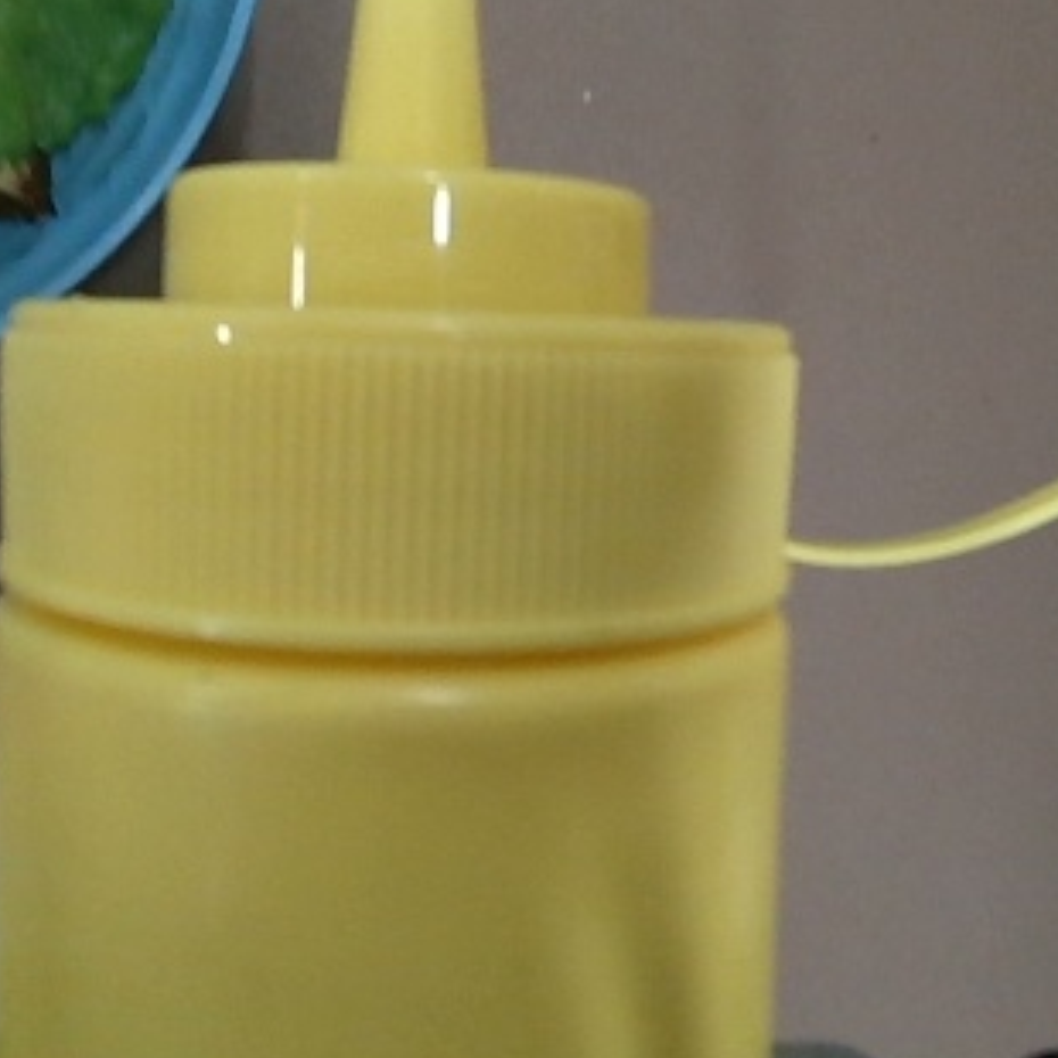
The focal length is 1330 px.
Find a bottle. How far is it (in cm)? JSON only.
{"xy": [383, 643], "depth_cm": 7.8}
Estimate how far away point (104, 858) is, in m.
0.08
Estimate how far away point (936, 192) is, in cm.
29.2
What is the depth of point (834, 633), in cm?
29.0
